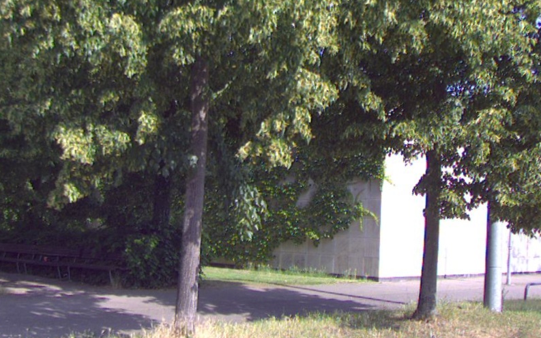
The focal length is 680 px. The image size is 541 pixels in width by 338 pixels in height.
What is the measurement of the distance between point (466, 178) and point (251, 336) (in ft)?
12.6

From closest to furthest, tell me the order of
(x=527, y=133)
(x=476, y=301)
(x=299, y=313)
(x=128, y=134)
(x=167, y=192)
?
(x=128, y=134)
(x=527, y=133)
(x=299, y=313)
(x=476, y=301)
(x=167, y=192)

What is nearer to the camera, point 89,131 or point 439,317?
point 89,131

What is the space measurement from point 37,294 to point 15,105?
20.4ft

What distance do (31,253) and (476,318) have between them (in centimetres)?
1214

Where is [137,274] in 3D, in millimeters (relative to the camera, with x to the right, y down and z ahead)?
(-2952, 2257, 14708)

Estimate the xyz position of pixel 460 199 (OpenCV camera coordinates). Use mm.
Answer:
(2524, 409, 9453)

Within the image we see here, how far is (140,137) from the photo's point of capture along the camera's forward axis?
20.3ft

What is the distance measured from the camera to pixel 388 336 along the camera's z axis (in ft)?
29.7

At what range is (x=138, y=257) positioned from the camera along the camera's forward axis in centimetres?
1463

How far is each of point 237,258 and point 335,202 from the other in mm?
5058

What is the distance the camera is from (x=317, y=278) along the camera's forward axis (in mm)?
19258

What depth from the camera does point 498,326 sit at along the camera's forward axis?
10395 mm

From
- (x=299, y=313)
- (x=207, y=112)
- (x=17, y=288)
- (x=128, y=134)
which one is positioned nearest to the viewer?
(x=128, y=134)

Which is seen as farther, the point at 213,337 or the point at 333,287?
the point at 333,287

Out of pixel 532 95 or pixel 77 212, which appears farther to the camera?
pixel 77 212

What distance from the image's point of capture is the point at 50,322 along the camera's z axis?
30.5 feet

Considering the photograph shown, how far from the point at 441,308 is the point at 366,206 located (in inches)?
424

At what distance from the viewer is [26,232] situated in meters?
18.5

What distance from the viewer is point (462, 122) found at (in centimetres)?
930

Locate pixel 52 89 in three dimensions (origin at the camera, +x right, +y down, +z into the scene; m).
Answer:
(-2.15, -0.76, 6.57)

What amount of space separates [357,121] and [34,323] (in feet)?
17.9

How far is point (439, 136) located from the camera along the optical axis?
9708mm
